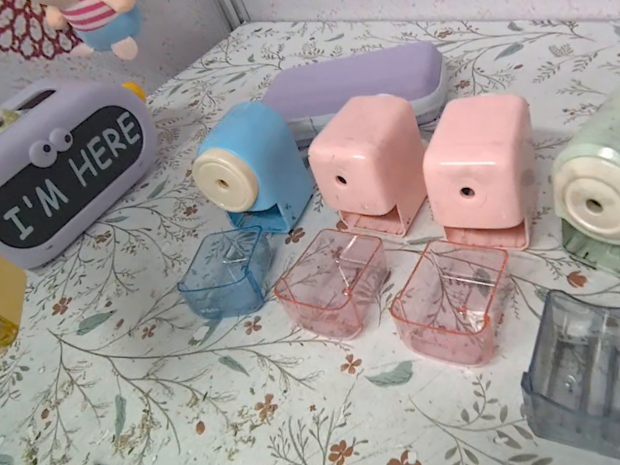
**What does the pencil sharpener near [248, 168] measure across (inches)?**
Width-wise, the pencil sharpener near [248, 168] comes in at 3.5in.

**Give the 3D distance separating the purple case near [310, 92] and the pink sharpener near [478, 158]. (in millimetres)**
Measured in 3D, the distance from the purple case near [310, 92] to the pink sharpener near [478, 158] is 232mm.

